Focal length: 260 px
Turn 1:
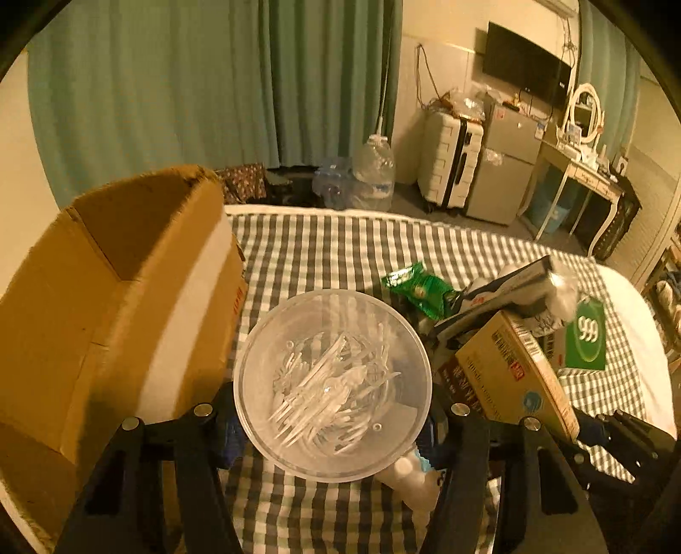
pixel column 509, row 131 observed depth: 1032 mm.
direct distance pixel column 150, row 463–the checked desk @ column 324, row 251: 283 mm.
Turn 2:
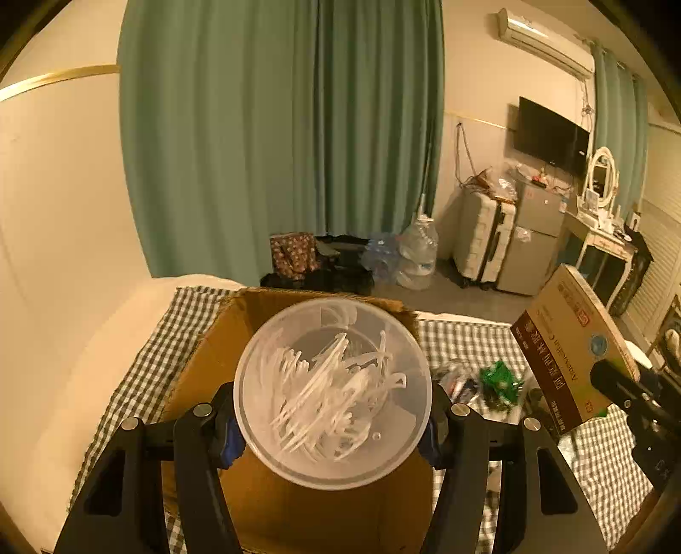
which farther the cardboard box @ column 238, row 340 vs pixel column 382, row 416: The cardboard box @ column 238, row 340.
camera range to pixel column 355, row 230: 2085 mm.
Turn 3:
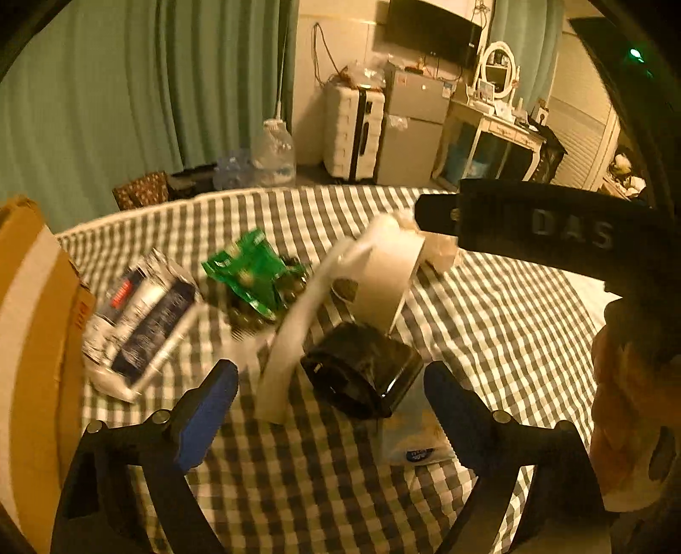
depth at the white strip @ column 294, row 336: 201 mm.
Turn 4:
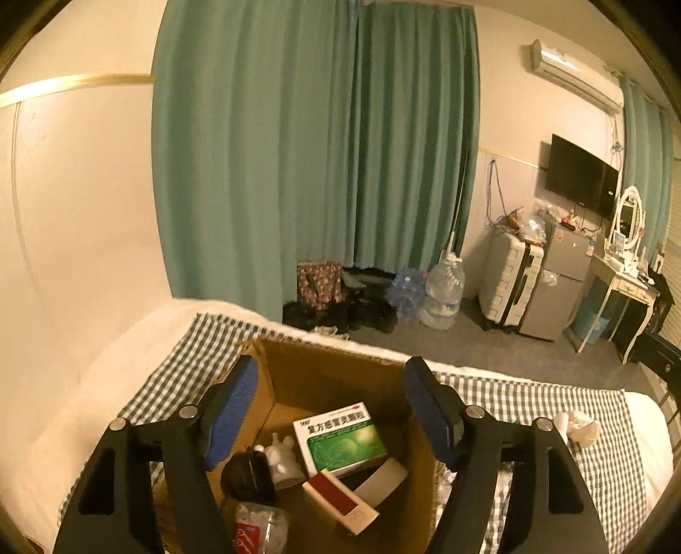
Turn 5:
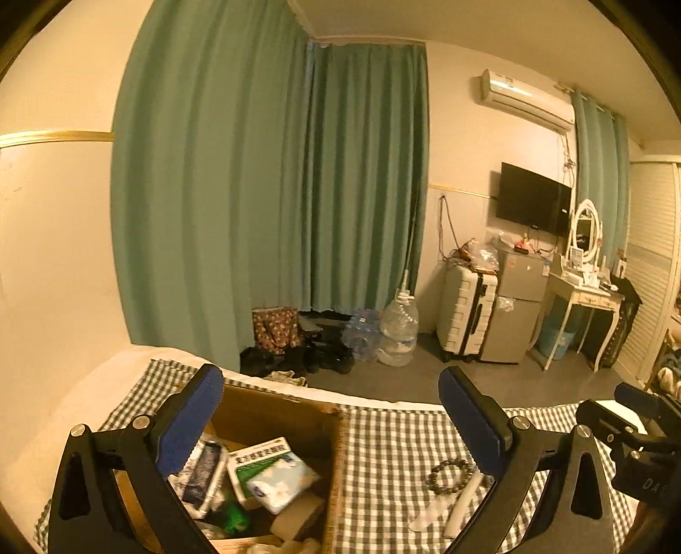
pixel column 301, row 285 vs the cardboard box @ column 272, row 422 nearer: The cardboard box @ column 272, row 422.
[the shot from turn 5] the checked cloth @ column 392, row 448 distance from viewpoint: 384 mm.
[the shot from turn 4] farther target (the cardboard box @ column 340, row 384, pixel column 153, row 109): Pixel column 153, row 109.
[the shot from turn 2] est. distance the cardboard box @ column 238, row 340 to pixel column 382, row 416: 252 mm.
